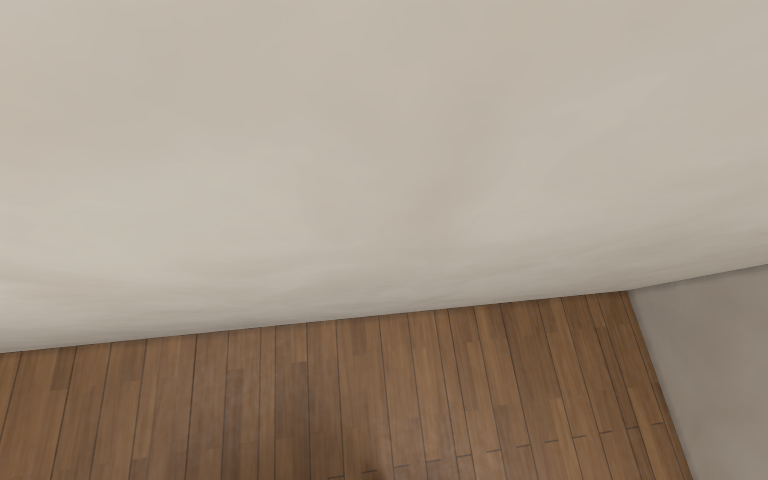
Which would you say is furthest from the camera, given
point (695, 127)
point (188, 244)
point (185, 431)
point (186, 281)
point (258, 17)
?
point (185, 431)

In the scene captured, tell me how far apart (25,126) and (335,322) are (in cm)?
179.7

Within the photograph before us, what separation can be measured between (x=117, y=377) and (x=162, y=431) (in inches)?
15.55

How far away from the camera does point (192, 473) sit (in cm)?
157.3

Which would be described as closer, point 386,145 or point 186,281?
point 386,145

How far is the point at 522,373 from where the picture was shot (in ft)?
6.225

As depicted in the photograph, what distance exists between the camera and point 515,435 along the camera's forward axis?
1782mm

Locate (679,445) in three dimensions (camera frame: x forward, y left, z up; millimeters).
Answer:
(1856, -1807, -1257)

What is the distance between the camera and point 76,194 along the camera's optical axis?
0.259 metres

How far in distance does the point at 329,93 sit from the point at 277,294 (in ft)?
2.393

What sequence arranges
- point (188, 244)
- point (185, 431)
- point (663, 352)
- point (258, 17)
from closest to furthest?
point (258, 17), point (188, 244), point (185, 431), point (663, 352)

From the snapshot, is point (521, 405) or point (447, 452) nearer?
point (447, 452)

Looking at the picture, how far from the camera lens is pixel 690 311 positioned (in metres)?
1.756

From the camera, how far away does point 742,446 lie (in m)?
1.561

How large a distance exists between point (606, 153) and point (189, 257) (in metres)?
0.535

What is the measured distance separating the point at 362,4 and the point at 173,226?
317 millimetres

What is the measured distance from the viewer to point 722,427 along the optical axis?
1641 millimetres

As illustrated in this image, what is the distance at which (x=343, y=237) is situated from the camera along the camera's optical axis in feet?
1.431

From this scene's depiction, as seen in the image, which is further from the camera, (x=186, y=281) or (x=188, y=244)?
(x=186, y=281)

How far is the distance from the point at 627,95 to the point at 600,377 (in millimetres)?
2324

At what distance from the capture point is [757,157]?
32.9 cm

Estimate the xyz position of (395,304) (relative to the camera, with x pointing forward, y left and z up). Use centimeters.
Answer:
(140.2, -5.3, -29.8)

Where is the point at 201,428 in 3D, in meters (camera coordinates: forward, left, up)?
(1.638, 0.985, -1.018)
